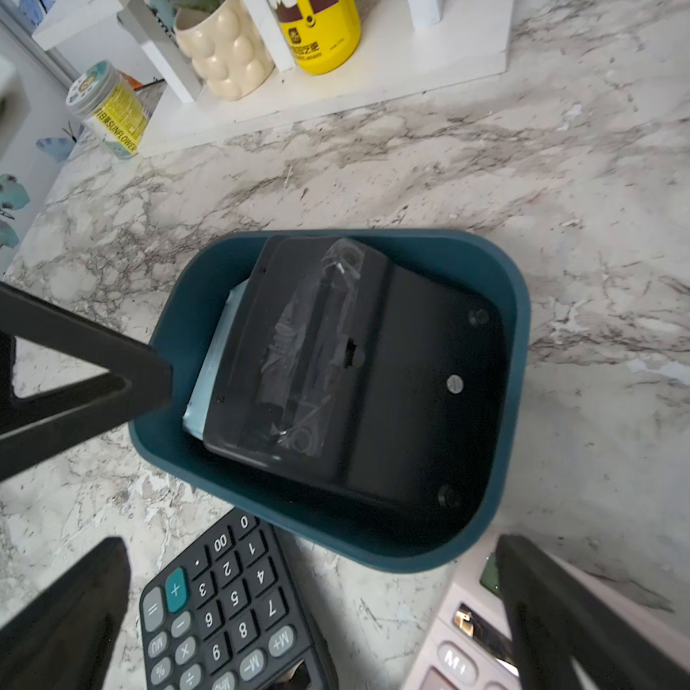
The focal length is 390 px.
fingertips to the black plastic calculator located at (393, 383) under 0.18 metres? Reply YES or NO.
YES

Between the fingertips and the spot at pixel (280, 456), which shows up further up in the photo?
the spot at pixel (280, 456)

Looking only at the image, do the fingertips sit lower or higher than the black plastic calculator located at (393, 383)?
lower

